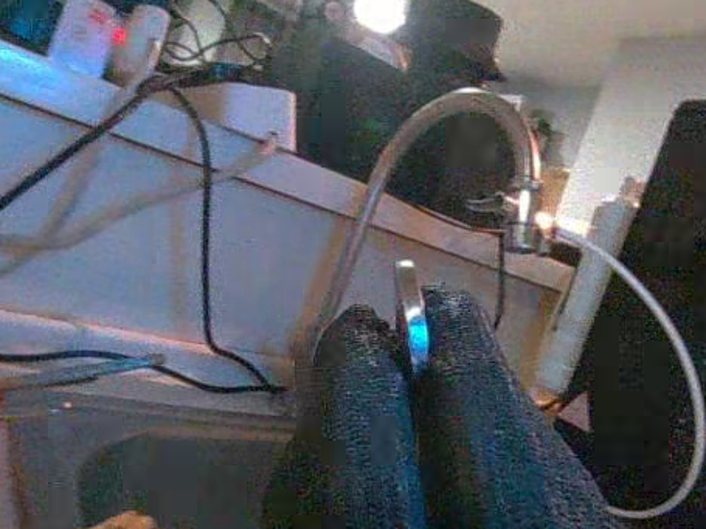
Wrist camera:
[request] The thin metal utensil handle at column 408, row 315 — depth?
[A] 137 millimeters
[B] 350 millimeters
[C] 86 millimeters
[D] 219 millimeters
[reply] [C]
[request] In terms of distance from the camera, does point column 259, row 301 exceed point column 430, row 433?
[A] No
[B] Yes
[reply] [B]
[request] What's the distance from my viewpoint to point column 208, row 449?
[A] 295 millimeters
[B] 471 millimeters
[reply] [B]
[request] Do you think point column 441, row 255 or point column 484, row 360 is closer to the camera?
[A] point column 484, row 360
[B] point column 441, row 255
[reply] [A]
